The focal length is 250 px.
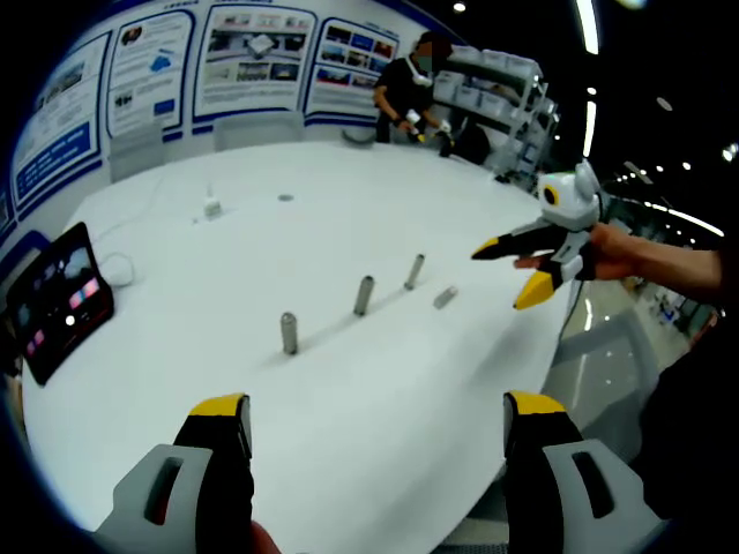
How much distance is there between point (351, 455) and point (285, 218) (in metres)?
0.400

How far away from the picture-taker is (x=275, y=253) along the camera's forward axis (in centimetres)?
35.4

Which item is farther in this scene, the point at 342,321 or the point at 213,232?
the point at 213,232

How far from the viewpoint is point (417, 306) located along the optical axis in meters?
0.335

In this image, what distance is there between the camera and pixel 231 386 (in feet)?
0.640

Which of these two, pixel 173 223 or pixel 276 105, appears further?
pixel 276 105

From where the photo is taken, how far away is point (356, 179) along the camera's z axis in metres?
0.664

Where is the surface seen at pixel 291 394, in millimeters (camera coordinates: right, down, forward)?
(-78, 106, 208)

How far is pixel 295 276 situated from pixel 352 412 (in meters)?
0.198

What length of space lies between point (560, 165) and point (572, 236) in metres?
5.956

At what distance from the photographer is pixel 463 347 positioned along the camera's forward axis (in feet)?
0.966

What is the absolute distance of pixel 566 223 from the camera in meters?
0.216

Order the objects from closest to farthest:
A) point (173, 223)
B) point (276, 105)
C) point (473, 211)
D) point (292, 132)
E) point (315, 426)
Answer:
1. point (315, 426)
2. point (173, 223)
3. point (473, 211)
4. point (292, 132)
5. point (276, 105)

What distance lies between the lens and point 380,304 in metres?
0.323

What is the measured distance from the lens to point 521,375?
0.897ft

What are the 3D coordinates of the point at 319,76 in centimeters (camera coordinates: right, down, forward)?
(-48.4, -184.5, 157.5)

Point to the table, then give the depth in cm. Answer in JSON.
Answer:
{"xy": [346, 219], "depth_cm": 47.0}

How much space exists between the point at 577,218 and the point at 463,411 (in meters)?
0.250
